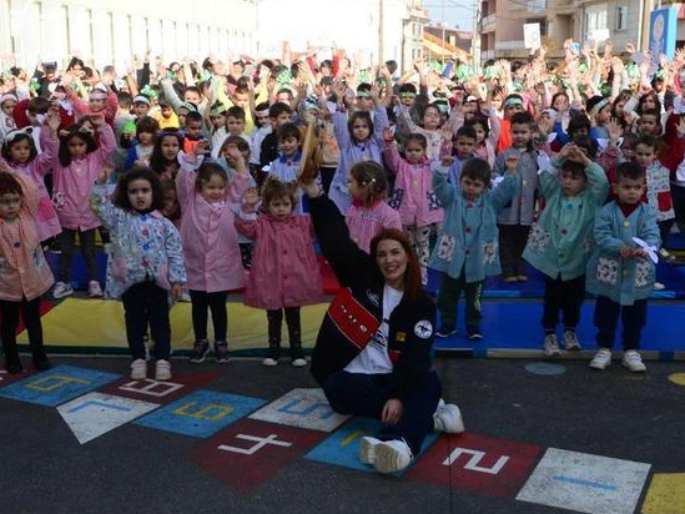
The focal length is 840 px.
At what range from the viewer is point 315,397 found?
5.54 m

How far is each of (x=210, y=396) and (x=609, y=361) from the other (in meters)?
2.86

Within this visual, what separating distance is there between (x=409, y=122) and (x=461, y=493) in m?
6.30

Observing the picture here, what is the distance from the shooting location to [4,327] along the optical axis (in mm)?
6020

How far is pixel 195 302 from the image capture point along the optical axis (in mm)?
6368

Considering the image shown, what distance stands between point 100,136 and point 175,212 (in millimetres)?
2011

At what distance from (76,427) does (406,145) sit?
384 cm

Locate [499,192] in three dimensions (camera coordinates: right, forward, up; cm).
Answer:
(128, 676, 52)

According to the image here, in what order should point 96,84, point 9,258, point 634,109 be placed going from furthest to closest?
point 96,84 → point 634,109 → point 9,258

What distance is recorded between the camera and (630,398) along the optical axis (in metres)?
5.43

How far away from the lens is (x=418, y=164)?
7736 millimetres

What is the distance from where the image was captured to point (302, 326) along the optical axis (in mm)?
7023

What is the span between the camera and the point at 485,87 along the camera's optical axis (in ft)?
41.7

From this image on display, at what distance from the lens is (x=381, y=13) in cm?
5534

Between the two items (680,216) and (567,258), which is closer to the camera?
(567,258)

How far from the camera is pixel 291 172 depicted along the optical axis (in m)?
7.49

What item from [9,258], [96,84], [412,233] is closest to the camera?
[9,258]

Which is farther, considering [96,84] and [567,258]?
[96,84]

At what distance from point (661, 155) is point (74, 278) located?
6.10 metres

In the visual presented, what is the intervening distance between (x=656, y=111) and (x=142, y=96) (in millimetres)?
6917

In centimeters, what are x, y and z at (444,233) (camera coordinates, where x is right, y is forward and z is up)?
(81, 660, 18)

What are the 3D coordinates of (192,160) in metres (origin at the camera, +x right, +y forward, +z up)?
(-1.33, 7.49, 0.86)

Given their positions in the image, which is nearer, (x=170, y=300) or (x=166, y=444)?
(x=166, y=444)
